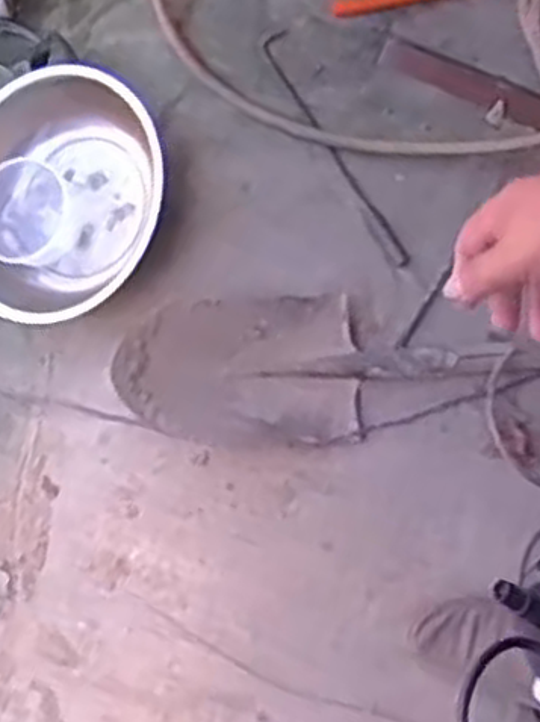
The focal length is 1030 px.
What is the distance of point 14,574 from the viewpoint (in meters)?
1.394

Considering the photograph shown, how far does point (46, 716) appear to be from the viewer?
1.328 m

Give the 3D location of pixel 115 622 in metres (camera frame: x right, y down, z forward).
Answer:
(-0.195, 0.326, 1.320)

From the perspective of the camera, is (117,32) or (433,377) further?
(117,32)

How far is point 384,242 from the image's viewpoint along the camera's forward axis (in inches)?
54.99

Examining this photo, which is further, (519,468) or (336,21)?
(336,21)

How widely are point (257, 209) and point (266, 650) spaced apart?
578 millimetres

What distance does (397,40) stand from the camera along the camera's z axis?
1.441 meters

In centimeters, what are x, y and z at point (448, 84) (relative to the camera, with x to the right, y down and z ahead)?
(24.9, -38.6, 142.7)

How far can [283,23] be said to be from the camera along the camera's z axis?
57.50 inches

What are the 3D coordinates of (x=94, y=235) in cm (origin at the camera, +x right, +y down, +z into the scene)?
(-25.3, -18.1, 146.5)

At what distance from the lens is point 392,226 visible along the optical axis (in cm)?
139.9

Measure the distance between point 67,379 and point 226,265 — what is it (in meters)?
0.274

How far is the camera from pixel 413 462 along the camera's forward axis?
1317mm

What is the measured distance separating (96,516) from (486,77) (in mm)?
798

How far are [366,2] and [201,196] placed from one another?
14.44 inches

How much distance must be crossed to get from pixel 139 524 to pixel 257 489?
0.526ft

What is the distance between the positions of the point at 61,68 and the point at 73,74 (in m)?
0.019

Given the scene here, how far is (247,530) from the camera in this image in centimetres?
131.1

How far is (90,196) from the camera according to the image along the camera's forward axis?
145.6 cm
